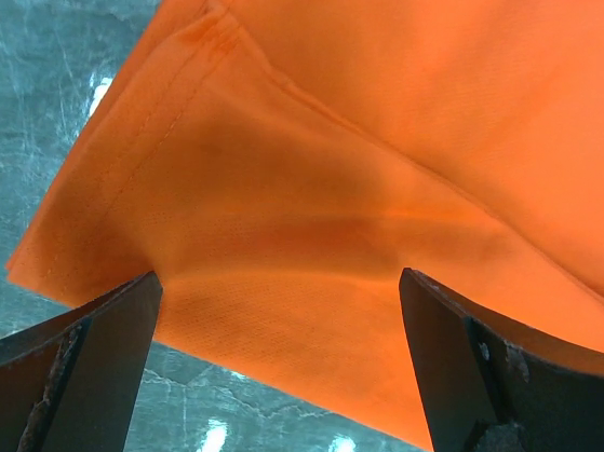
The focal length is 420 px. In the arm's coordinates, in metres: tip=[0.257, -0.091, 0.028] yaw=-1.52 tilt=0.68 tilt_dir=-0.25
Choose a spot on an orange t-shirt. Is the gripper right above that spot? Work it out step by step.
Orange t-shirt: at (309, 134)
Where the gripper would land: (272, 274)
Error right in the image: about 0.014 m
Error up in the image: about 0.050 m
Image right, in the arm's axes = (cos(yaw), sin(yaw)) = (cos(-1.52), sin(-1.52)) = (0.051, -0.999)
Image up, in the arm's axes = (-sin(yaw), cos(yaw)) = (0.999, 0.051)
Move = error right * image right + error up * image up = 0.014 * (0.051, -0.999) + 0.050 * (0.999, 0.051) = (0.051, -0.011) m
Target = tip + move = (0.257, -0.091) + (0.051, -0.011) = (0.308, -0.102) m
Distance to move = sqrt(0.051^2 + (-0.011)^2) = 0.052 m
Lined up (within 0.02 m)? 0.052 >= 0.02, so no
